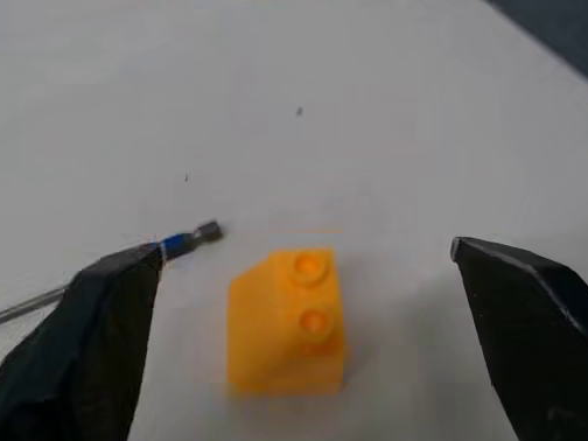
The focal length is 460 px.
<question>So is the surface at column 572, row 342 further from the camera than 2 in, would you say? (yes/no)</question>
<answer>Yes.</answer>
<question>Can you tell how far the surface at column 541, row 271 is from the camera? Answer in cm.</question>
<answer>The surface at column 541, row 271 sits about 7.7 cm away.</answer>
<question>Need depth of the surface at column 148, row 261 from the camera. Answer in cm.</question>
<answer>Approximately 9.0 cm.</answer>
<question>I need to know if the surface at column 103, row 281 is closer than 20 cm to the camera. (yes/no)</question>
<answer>Yes.</answer>
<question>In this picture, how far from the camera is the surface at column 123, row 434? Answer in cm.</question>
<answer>About 7.3 cm.</answer>
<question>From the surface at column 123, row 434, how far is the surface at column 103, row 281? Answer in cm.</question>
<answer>2.5 cm or so.</answer>
